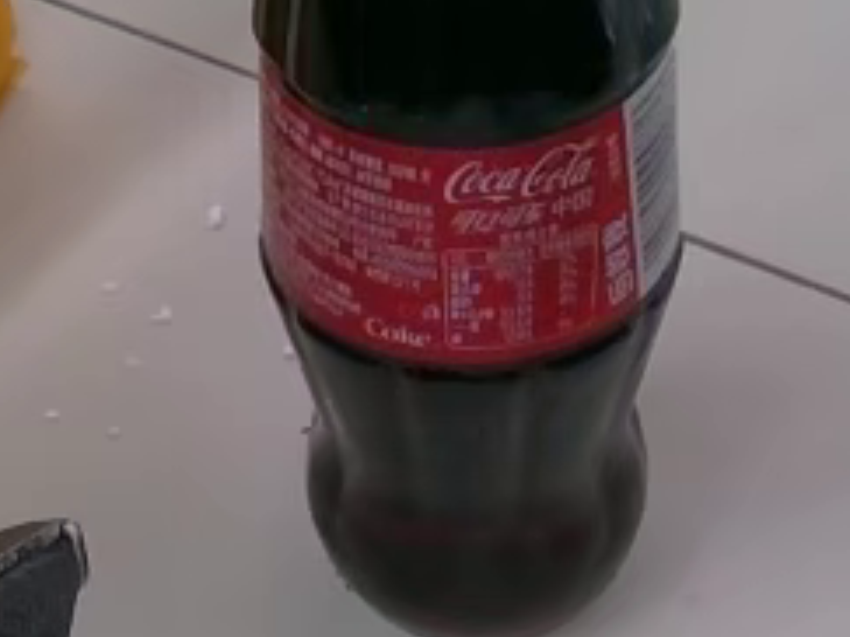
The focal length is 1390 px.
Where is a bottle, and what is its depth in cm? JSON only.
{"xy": [463, 12], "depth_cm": 14.1}
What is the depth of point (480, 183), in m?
0.15
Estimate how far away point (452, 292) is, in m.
0.16
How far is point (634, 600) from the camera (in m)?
0.24
